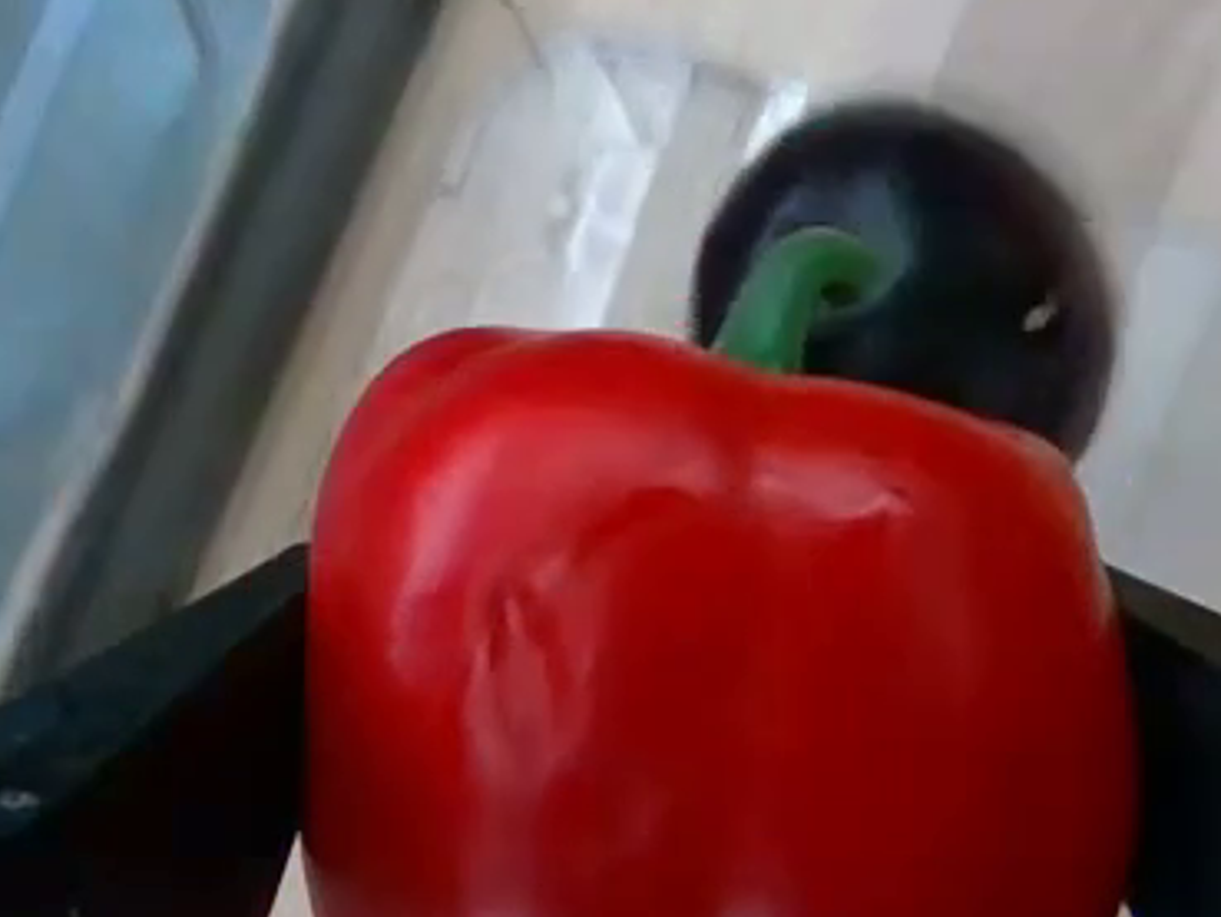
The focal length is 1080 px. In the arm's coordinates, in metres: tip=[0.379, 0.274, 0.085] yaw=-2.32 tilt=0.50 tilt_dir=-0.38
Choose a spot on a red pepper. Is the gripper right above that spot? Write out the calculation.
Red pepper: at (723, 710)
Spot straight below the gripper: (704, 592)
Offset right in the picture ~ 0.005 m
Offset up in the picture ~ -0.006 m
Picture right, in the arm's axes = (cos(yaw), sin(yaw)) = (cos(-2.32), sin(-2.32)) = (-0.681, -0.732)
Picture up, in the arm's axes = (-sin(yaw), cos(yaw)) = (0.732, -0.681)
Move = offset right * picture right + offset up * picture up = 0.005 * (-0.681, -0.732) + (-0.006) * (0.732, -0.681) = (-0.008, 0.000) m
Target = tip + move = (0.379, 0.274) + (-0.008, 0.000) = (0.371, 0.274) m
Distance to move = sqrt((-0.008)**2 + 0.000**2) = 0.008 m
Lined up (within 0.02 m)? 0.008 < 0.02, so yes
